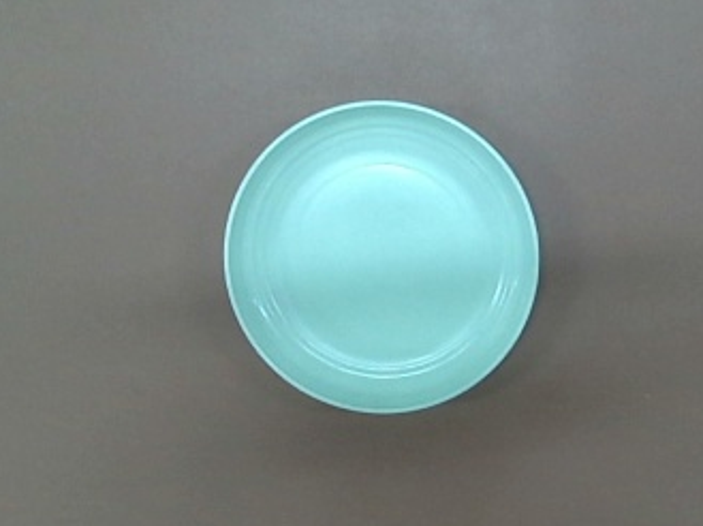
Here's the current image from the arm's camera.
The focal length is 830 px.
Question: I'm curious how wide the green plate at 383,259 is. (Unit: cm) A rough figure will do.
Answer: 20 centimetres or so.

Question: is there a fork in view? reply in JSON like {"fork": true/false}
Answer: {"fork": false}

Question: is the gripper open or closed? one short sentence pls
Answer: The gripper isn't visible in this photo, so I can't tell.

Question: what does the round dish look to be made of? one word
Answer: Plastic

